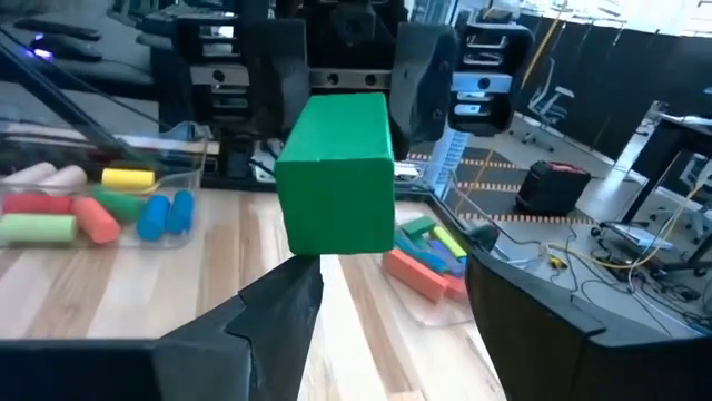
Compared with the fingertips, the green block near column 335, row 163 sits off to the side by 1.8 centimeters to the left.
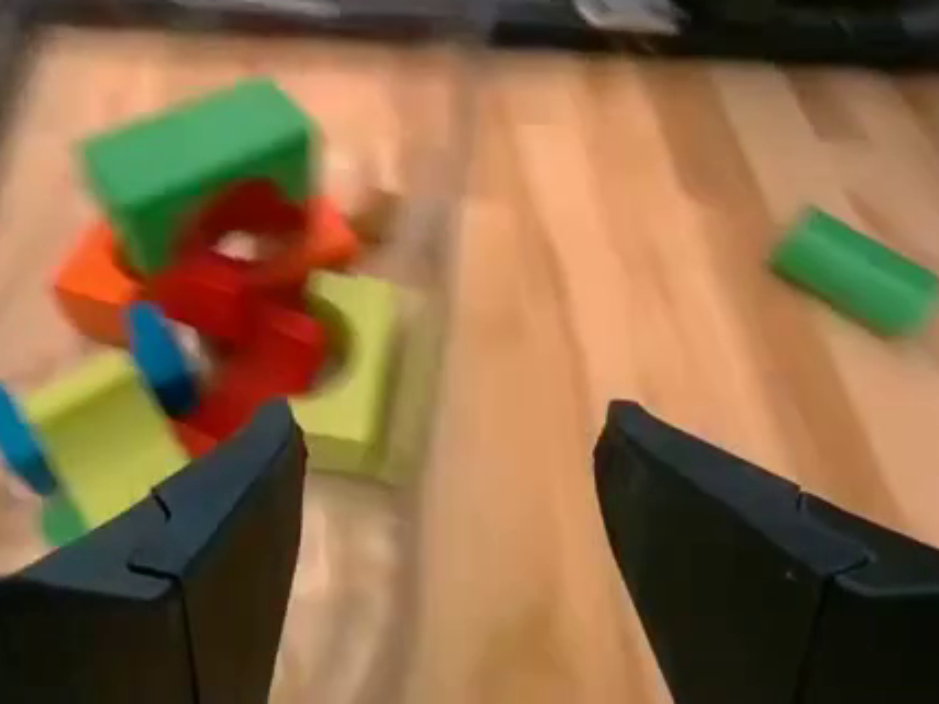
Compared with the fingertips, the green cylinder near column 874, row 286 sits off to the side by 18.6 centimeters to the right.
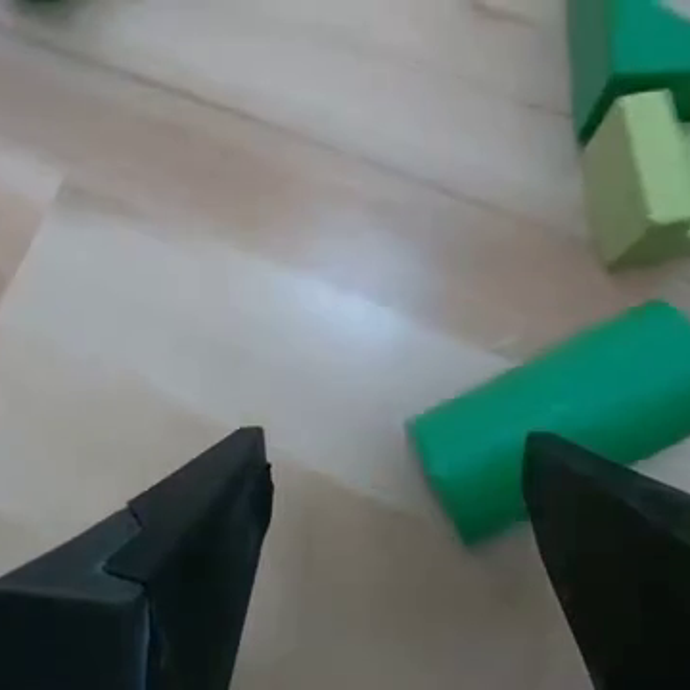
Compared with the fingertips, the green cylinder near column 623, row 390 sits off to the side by 4.4 centimeters to the right.
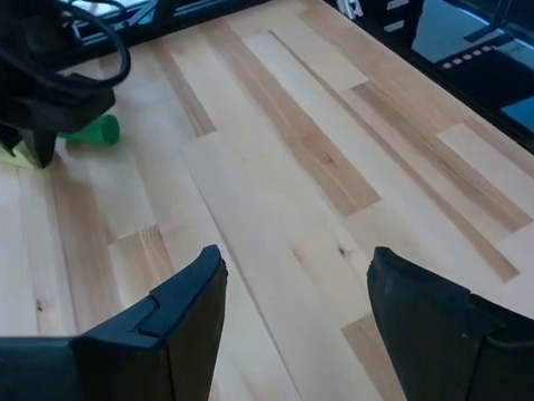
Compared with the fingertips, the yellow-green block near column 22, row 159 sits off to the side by 24.4 centimeters to the left.
